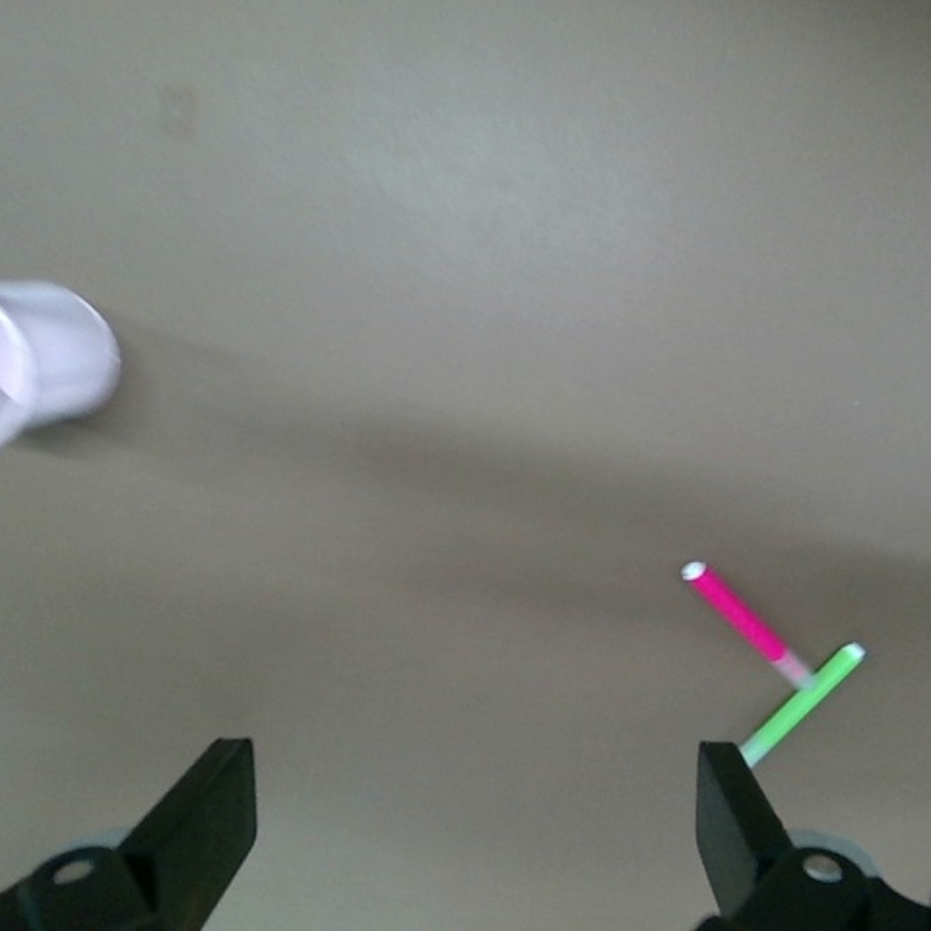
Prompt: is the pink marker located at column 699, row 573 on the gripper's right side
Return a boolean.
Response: True

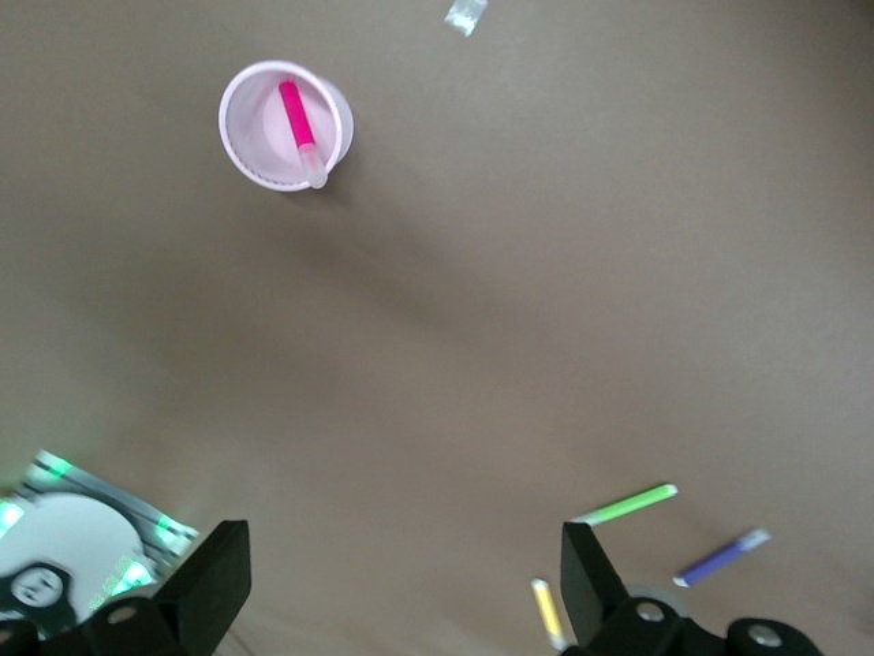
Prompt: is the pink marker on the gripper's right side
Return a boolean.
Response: False

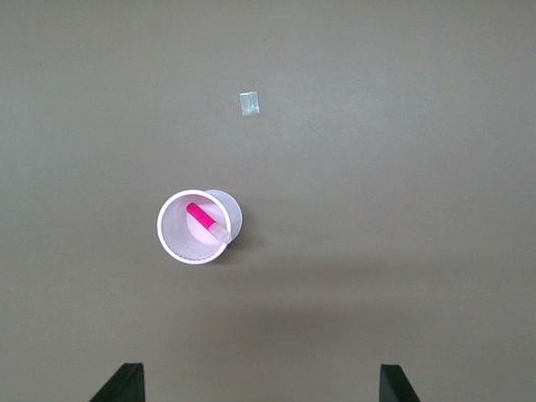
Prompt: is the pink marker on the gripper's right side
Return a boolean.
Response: False

